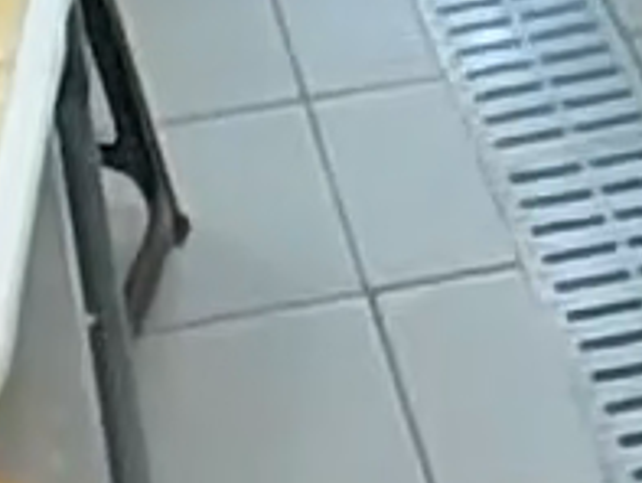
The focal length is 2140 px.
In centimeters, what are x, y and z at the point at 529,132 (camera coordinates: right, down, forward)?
(25.4, -13.3, 259.8)

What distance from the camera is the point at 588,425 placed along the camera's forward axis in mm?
2142

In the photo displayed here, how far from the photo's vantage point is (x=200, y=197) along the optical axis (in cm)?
244.8

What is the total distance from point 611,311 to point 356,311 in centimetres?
27.3

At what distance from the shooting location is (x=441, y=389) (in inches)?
87.15

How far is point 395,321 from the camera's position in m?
2.306

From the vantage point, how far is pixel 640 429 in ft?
6.976

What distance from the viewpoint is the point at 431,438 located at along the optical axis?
212.7 cm

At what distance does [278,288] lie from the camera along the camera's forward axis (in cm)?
232.9

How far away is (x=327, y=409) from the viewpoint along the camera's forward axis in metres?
2.186

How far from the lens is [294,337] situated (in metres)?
2.271

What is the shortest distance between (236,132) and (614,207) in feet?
1.536

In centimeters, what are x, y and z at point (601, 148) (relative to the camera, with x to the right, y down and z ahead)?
(33.6, -11.1, 255.5)

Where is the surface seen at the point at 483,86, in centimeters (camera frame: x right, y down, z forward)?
(20.6, -19.6, 269.7)

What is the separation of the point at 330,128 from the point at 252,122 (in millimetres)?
100

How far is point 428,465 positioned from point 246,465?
17.7cm

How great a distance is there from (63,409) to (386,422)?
134.9cm
